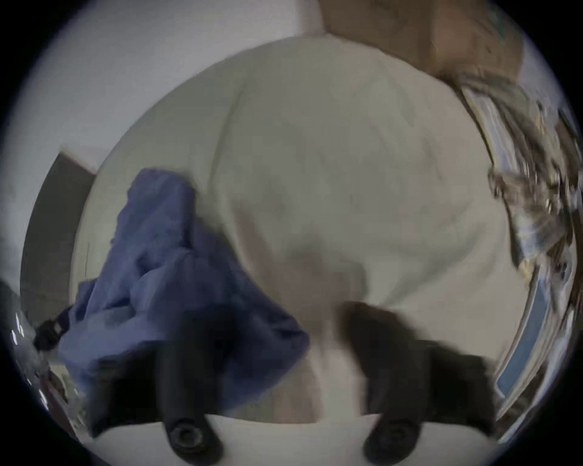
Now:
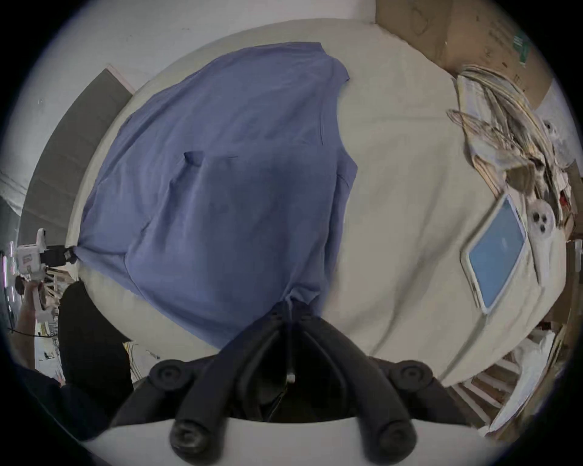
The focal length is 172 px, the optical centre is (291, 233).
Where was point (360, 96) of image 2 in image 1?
[409, 231]
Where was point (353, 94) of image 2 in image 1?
[398, 230]
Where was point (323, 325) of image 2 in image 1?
on the gripper
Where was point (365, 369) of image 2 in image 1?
on the gripper
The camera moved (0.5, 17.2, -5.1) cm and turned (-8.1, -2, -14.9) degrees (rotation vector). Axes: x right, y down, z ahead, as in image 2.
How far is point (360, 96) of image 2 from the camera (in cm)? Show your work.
Same point in image 1: (409, 231)
Lens distortion: too large to triangulate
Depth ≈ 15.5 cm
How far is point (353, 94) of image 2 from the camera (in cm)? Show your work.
Same point in image 1: (398, 230)
Lens distortion: too large to triangulate
Depth ≈ 15.7 cm
